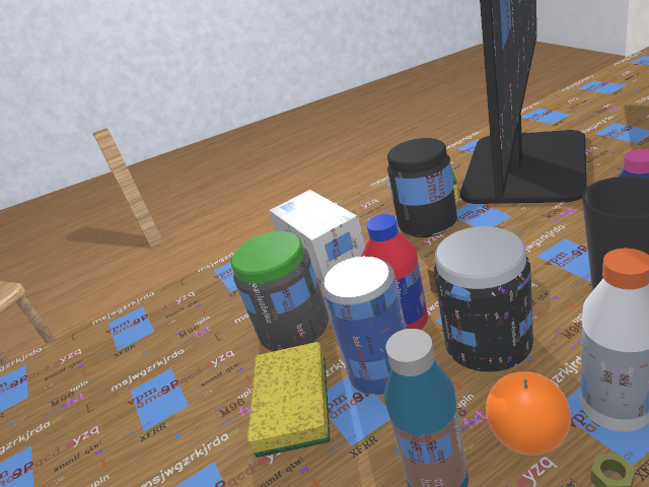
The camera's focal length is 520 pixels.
The segment joining the can @ (364, 318) and point (586, 223) has a length of 24.2 cm.
The monitor @ (543, 153) lies at roughly 79.5 cm from the camera.
Straight-line distance, the monitor @ (543, 153) to the jar @ (280, 290): 50.4 cm.
In camera coordinates, the can @ (364, 318) has a depth of 43.9 cm.
Along the camera's viewing axis, the jar @ (280, 290) is 52.6 cm out.
Relative to the camera, point (239, 312) is deeper than point (288, 269) by 13.5 cm.
Point (373, 399) is more remote from the camera than point (592, 392) by 9.2 cm.
In the real scene, point (60, 458) and point (239, 312) are separated by 24.1 cm, point to point.
